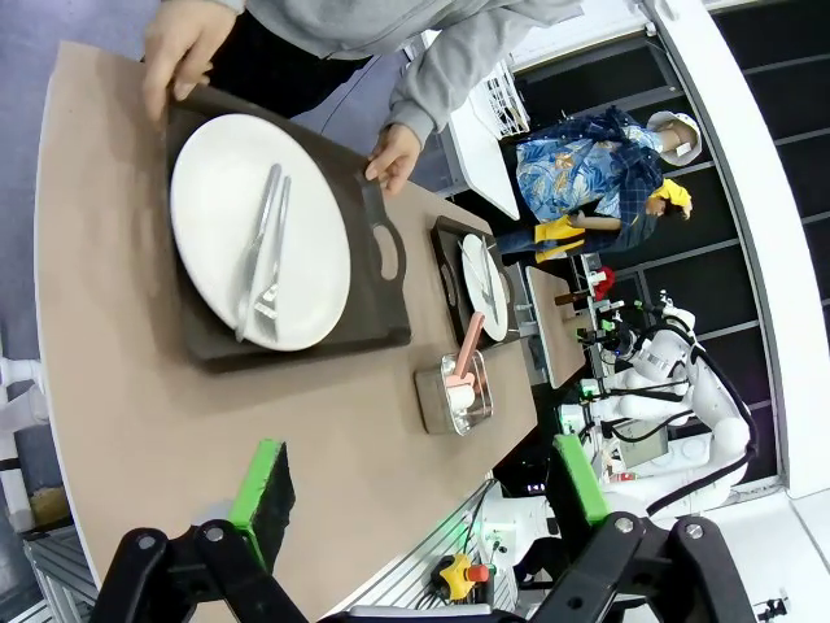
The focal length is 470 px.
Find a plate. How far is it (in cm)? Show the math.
Location: (471, 258)
Edges: (470, 236), (500, 340)
Apparent span = sqrt((500 - 470)^2 + (340 - 236)^2) = 108 px
True span: about 25.3 cm
Depth = focal length * true span / apparent span = 470 * 25.3 / 108 = 110.1 cm
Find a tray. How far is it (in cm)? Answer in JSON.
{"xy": [372, 323], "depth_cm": 65.4}
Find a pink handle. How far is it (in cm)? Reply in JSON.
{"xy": [459, 373], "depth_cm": 74.7}
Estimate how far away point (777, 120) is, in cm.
346.8
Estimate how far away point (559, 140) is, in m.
1.963
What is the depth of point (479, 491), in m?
1.157
